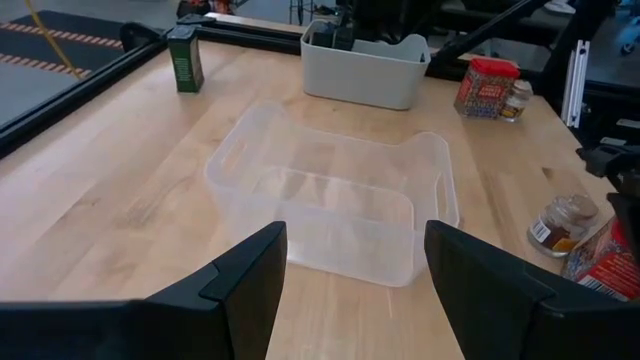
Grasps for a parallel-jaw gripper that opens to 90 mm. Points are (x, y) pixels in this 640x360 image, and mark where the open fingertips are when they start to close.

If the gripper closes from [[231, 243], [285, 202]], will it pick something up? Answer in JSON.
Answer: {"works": true}

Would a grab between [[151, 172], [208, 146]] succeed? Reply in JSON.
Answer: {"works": false, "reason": "misses"}

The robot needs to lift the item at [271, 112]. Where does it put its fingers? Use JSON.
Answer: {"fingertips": [[215, 240], [273, 194]]}

